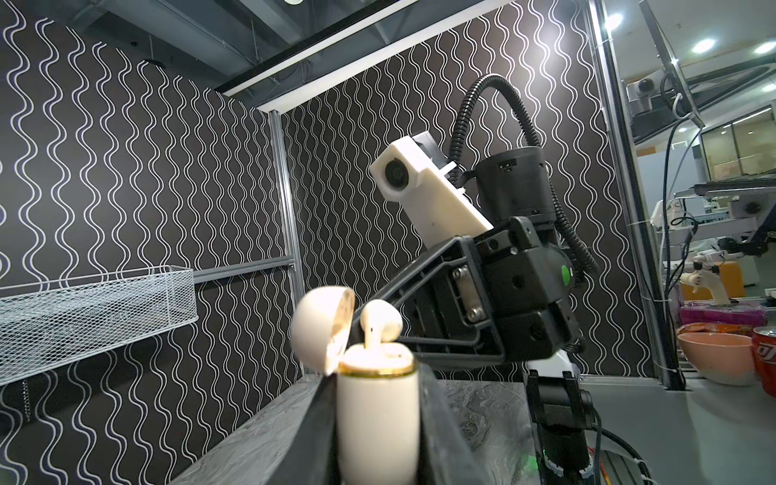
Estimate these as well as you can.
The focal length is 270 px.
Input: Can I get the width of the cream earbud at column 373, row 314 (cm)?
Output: 1.3 centimeters
